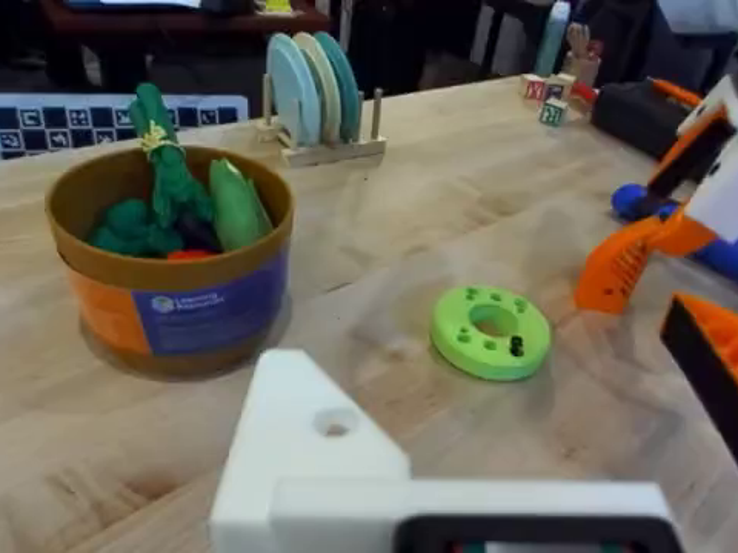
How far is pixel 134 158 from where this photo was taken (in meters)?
0.390

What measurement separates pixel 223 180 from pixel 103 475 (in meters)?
0.187

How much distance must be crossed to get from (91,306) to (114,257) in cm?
5.2

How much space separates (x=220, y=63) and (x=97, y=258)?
4.417 ft

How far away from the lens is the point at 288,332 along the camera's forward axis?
40.3cm

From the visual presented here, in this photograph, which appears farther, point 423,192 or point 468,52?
point 468,52

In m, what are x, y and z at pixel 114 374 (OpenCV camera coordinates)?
(-0.156, 0.060, 0.358)

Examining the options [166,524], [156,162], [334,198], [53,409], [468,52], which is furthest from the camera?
[468,52]

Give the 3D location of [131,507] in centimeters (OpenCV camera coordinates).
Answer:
(-11.9, 11.6, 29.0)

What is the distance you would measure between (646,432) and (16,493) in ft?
1.211

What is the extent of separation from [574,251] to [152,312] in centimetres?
39.3

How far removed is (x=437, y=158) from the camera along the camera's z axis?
0.669 m

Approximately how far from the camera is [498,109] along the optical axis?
0.840 m

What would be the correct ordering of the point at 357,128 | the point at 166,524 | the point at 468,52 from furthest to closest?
1. the point at 468,52
2. the point at 357,128
3. the point at 166,524

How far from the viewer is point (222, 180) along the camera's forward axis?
37.4cm

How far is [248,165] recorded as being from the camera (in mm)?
396

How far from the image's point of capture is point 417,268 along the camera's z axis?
1.594ft

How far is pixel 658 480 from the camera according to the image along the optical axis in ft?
1.095

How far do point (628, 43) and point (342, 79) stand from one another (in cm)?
127.1

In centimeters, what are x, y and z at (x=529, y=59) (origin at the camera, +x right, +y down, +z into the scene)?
(79.0, -106.7, 270.9)

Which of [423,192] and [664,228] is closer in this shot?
[664,228]

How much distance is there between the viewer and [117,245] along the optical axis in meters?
0.365
